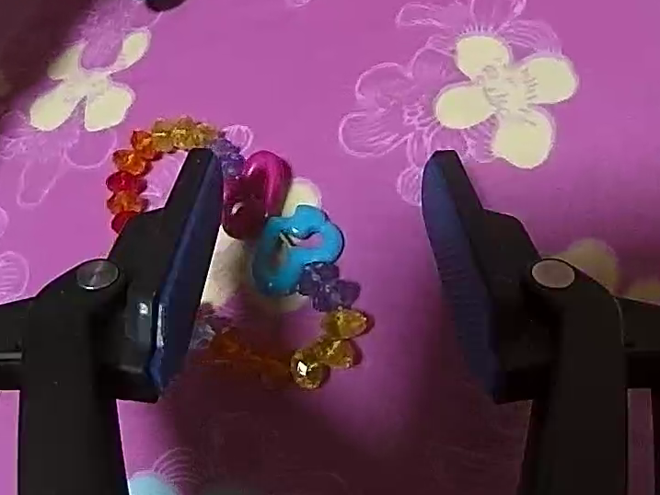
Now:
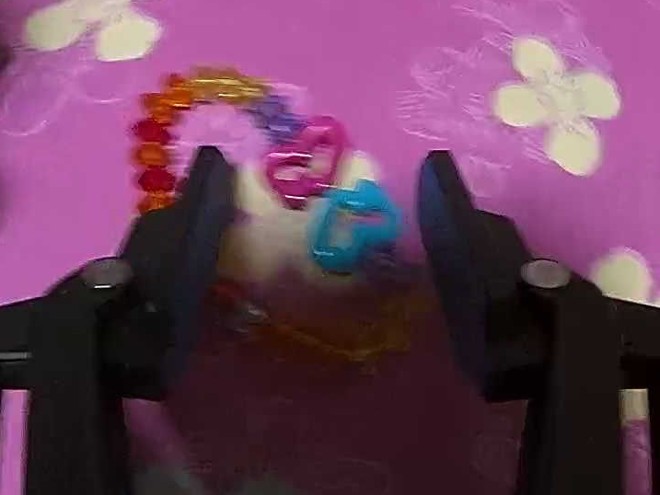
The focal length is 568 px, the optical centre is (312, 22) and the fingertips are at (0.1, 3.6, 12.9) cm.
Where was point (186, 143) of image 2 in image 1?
[151, 189]
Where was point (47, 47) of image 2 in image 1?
[47, 127]
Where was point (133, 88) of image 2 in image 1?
[112, 150]
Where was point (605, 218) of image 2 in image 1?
[563, 210]
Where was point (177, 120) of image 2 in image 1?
[147, 169]
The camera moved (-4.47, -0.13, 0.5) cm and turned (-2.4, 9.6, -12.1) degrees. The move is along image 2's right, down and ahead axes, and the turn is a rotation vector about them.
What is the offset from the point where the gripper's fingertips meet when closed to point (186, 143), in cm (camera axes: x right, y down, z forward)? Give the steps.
In image 1: (151, 189)
Lens distortion: noticeable, but triangulation still works here
With the camera's turn undone = (151, 189) rotated by (2.4, -9.6, 12.1) degrees = (13, 124)
Disparity in x = 13 - 186 = -173 px
Pixels from centre = 13 - 312 = -299 px
Depth = (focal length × move right - pixels from centre × move ahead) / disparity = (568 × (-4.47) - (-299) × 0.5) / (-173) = (-2538.96 - (-149.5)) / (-173) = -2389.46 / (-173) = 13.8 cm
Right of the camera ≈ -3.2 cm
Down from the camera ≈ 3.0 cm
Offset = (right, down, depth) - fingertips = (-3.2, 3.0, 13.8) - (0.1, 3.6, 12.9) = (-3.3, -0.6, 0.9) cm
Between the fingers? maybe
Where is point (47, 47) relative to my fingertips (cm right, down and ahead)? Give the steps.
In image 1: (47, 127)
Lens distortion: too large to triangulate
Depth ≈ 15.2 cm
Right of the camera ≈ -7.7 cm
Down from the camera ≈ 0.7 cm
Offset = (right, down, depth) - fingertips = (-7.7, 0.7, 15.2) - (0.1, 3.6, 12.9) = (-7.8, -2.9, 2.3) cm
Between the fingers? no
